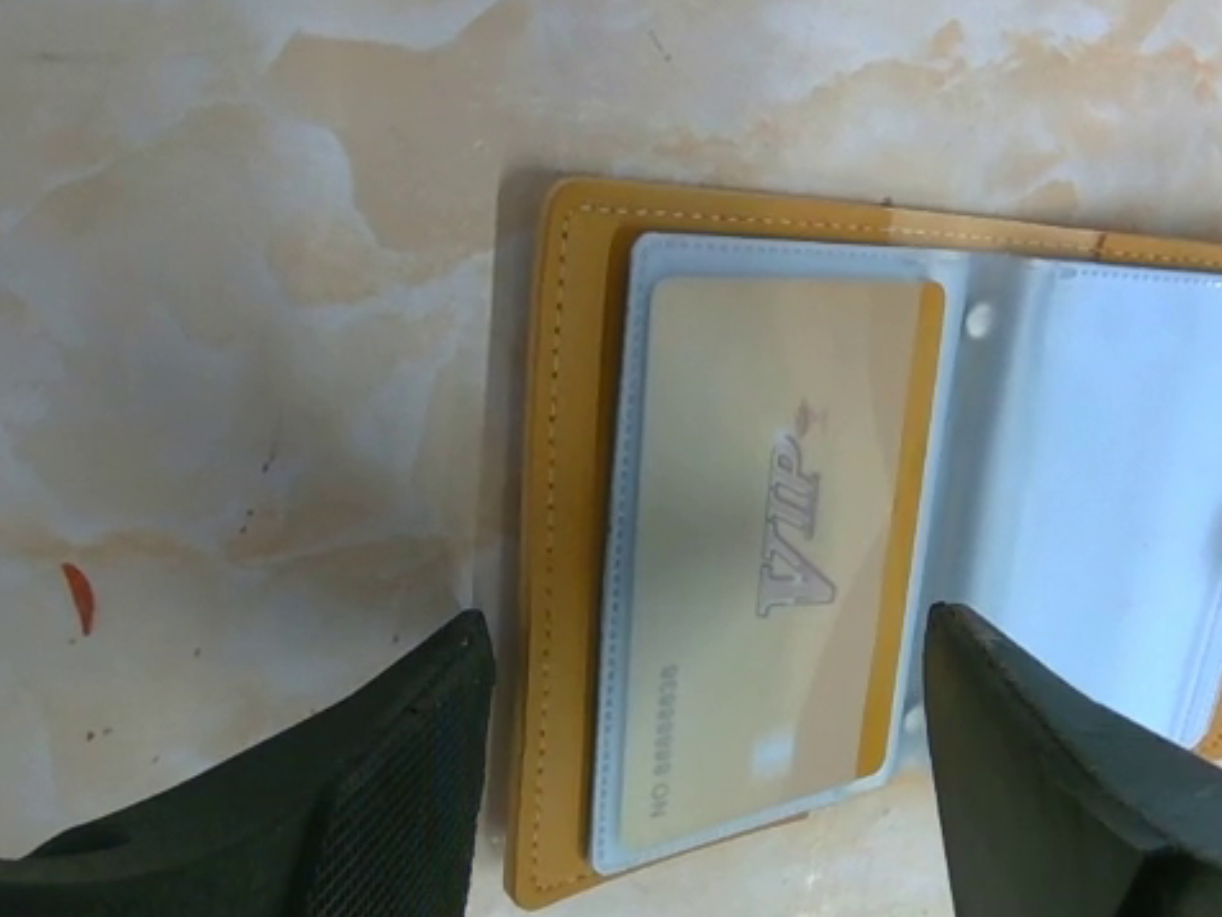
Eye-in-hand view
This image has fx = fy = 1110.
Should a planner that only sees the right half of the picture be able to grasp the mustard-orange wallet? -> Yes
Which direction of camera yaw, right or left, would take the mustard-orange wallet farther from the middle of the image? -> Left
